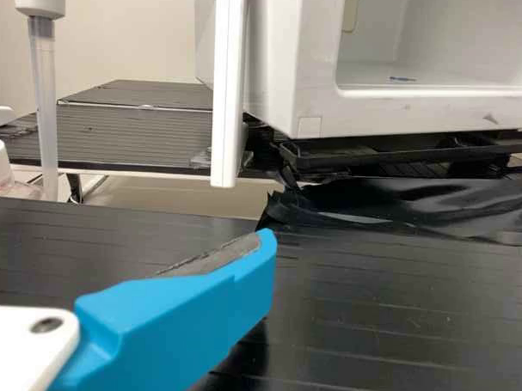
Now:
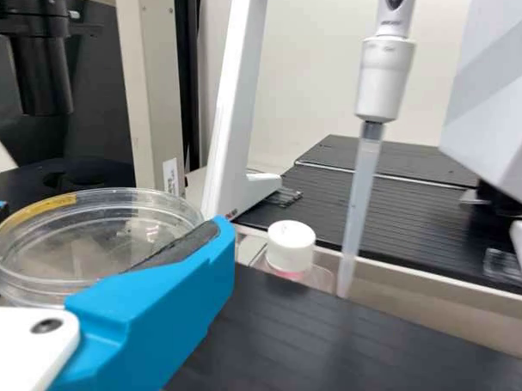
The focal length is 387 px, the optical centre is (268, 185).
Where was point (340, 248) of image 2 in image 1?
[56, 166]
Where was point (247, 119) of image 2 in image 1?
out of view
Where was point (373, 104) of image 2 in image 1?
out of view
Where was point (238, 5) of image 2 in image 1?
out of view
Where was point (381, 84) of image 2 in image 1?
out of view
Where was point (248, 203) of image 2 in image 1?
out of view
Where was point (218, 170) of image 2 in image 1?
out of view
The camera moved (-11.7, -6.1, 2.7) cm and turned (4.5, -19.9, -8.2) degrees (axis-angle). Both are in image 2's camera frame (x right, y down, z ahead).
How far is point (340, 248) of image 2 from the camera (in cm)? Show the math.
Match in image 1: (56, 166)
Lens distortion: small
Without the rotation = (56, 166) rotated by (-4.5, 19.9, 8.2) degrees = (210, 179)
Shift in x = 210 - 340 = -130 px
Pixels from centre = 210 - 268 = -58 px
Depth = (focal length * move right - pixels from centre * move ahead) / shift = (387 * (-11.7) - (-58) * 2.7) / (-130) = (-4527.9 - (-156.6)) / (-130) = -4371.3 / (-130) = 33.6 cm
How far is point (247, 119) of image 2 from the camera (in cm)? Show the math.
Match in image 1: out of view, so can't triangulate
Estimated depth ≈ 37.6 cm
